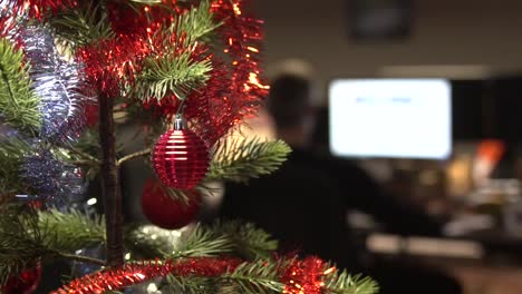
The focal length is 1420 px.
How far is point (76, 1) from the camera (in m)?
1.69
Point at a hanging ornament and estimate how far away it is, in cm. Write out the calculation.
Location: (181, 157)
Edge pixels: (176, 118), (184, 188)
Size in pixels = sqrt((184 - 176)^2 + (188 - 118)^2) = 70 px
True size: about 8.2 cm
Distance = focal length * true size / size in pixels = 1420 * 8.2 / 70 = 166.3 cm
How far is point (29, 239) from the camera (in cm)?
170.2
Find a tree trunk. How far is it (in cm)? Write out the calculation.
Location: (112, 185)
Edge pixels: (103, 96), (116, 265)
Size in pixels = sqrt((116 - 103)^2 + (265 - 96)^2) = 169 px
True size: about 20.8 cm
Distance = focal length * true size / size in pixels = 1420 * 20.8 / 169 = 174.8 cm
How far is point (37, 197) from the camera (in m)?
1.70
